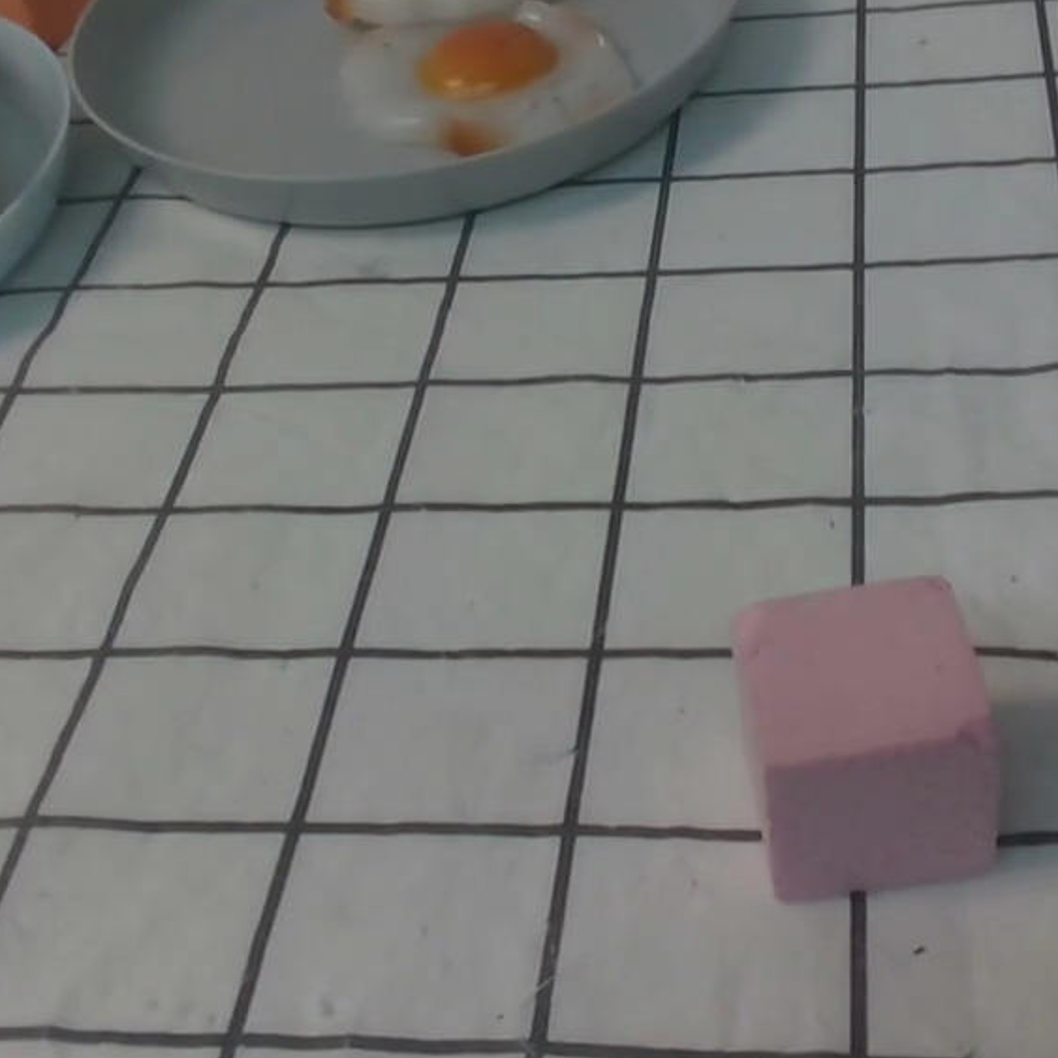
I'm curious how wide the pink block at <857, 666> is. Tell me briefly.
In reality, the pink block at <857, 666> is 3.4 cm wide.

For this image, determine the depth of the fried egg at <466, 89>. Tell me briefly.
Measured from the camera, the fried egg at <466, 89> is 45.4 cm away.

